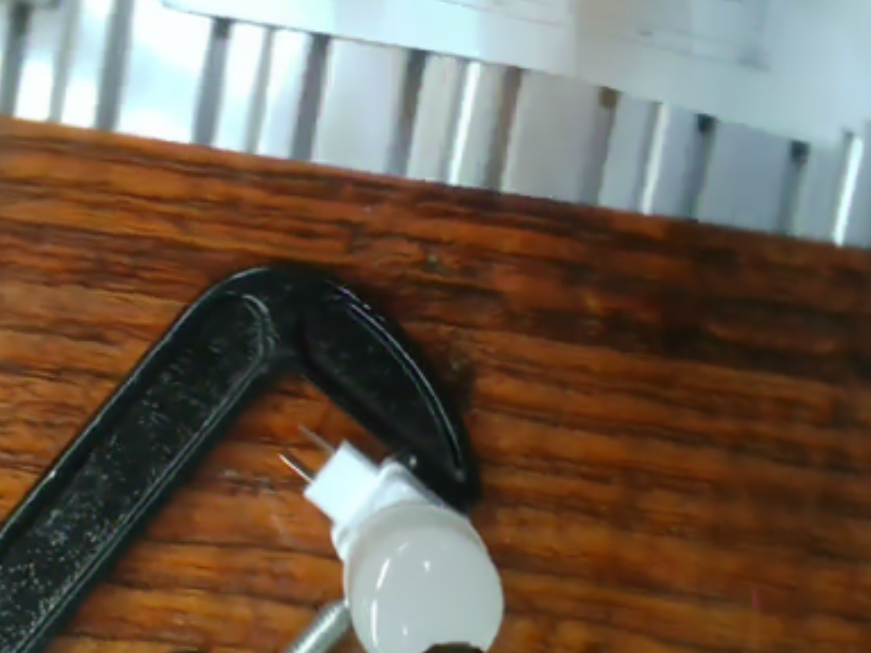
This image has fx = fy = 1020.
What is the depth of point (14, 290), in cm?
41.5
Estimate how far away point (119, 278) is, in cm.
41.5
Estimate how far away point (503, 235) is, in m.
0.414
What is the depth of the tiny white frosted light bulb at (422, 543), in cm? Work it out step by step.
True span ≈ 4.4 cm
Endpoints: (344, 572), (472, 525)
Span in pixels = √((472 − 344)² + (572 − 525)²) = 136 px
Depth = focal length × true span / span in pixels = 1020 × 4.4 / 136 = 33.0 cm
